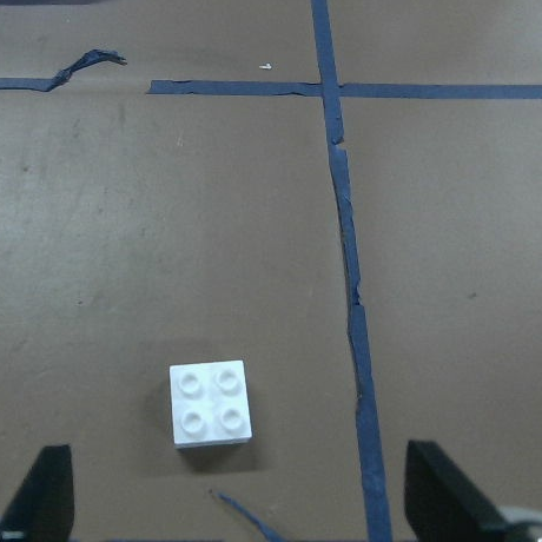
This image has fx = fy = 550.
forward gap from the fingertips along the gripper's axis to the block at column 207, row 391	2.7 inches
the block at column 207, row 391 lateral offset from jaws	left: 0.3 inches
